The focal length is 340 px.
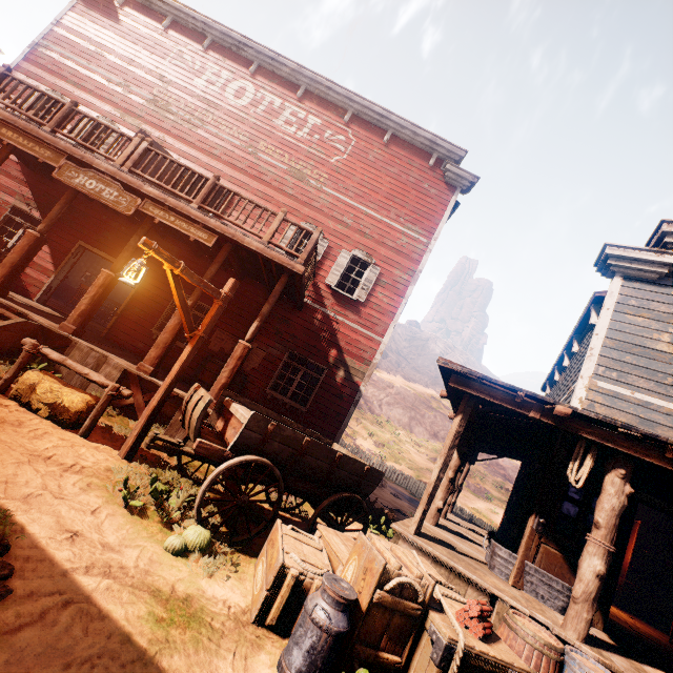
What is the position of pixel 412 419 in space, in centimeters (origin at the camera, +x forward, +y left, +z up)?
(4619, -1046, -1133)

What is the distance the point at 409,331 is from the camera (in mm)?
77000

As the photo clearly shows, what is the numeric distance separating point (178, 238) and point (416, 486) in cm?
2151

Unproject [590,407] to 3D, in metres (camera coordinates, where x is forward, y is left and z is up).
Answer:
(6.64, -5.01, -1.40)

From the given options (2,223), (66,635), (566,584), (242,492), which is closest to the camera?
(66,635)

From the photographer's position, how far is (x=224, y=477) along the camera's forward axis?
497 cm

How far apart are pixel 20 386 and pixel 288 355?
6588 mm

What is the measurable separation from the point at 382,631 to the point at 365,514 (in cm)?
239

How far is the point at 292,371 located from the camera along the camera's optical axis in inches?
835

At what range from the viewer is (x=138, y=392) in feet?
24.4

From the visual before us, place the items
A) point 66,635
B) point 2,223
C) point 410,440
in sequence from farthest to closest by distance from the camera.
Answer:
point 410,440, point 2,223, point 66,635

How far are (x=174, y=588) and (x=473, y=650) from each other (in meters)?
2.79

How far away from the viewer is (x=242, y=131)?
1216cm

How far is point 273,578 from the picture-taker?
129 inches

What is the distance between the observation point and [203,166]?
11734 millimetres

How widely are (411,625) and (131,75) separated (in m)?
17.2

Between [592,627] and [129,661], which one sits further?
[592,627]

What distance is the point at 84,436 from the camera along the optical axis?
530cm

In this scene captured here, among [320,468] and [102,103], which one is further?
[102,103]

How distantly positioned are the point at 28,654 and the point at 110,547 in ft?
4.23

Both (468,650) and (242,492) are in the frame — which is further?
(242,492)

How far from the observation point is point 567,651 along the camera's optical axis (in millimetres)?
3822

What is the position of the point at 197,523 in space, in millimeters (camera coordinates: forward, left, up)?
(4168, 1726, -2312)
